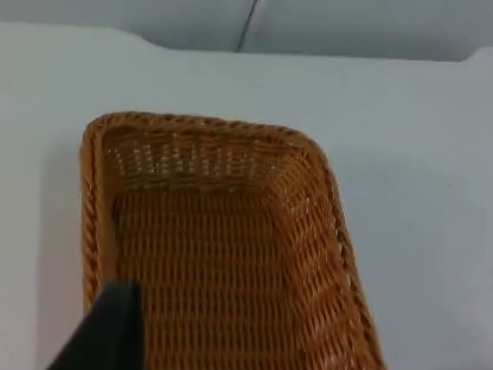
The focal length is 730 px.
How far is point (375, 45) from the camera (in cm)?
81.8
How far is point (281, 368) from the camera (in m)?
0.484
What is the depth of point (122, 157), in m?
0.551
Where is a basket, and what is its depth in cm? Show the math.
Location: (106, 186)
Endpoints: (83, 256), (353, 256)
Span in the image = 353 − 83 = 270 px
Real span ≈ 18.8 cm
Distance = focal length × real span / span in the image = 730 × 18.8 / 270 = 50.8 cm
